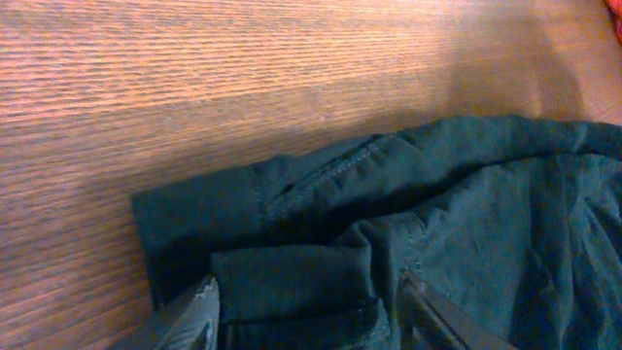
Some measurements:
Report fingertip-to-dark fabric at <469, 200> range. A rough figure will do. Spell it out.

Four inches.

